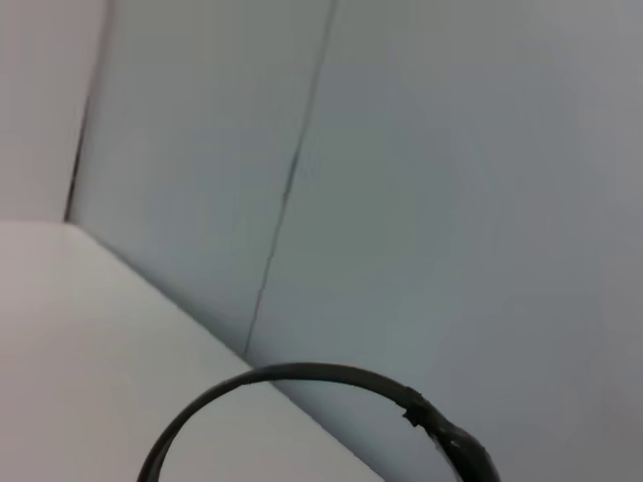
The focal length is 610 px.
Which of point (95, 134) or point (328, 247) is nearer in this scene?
point (328, 247)

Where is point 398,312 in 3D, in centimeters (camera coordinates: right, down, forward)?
(5.3, 5.3, 45.7)

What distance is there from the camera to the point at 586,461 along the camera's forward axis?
1.174 ft

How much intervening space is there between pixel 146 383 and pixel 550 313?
30.4 centimetres

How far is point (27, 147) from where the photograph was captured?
2.452 ft

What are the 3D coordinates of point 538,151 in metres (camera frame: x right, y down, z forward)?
(0.131, -0.057, 0.382)

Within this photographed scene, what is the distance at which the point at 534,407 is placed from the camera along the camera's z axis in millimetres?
381

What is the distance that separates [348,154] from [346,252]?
80 mm

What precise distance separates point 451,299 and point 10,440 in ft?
0.961

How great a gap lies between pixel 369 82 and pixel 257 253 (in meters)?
0.190

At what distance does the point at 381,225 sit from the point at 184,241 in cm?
26.3

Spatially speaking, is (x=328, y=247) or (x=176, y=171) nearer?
(x=328, y=247)

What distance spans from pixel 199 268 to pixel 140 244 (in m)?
0.117

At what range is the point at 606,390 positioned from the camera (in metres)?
0.351

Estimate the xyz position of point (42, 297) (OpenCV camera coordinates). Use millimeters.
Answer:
(-266, 52, 572)

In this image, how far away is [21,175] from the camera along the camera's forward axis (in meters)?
0.755

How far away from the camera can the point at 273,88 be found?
554mm

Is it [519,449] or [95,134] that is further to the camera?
[95,134]

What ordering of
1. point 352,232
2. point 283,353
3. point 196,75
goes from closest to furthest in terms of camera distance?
point 352,232, point 283,353, point 196,75

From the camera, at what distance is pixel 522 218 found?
38.8cm

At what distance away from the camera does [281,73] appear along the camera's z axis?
1.795 feet

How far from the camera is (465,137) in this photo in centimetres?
41.9

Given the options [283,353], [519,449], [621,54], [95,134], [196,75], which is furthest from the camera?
[95,134]
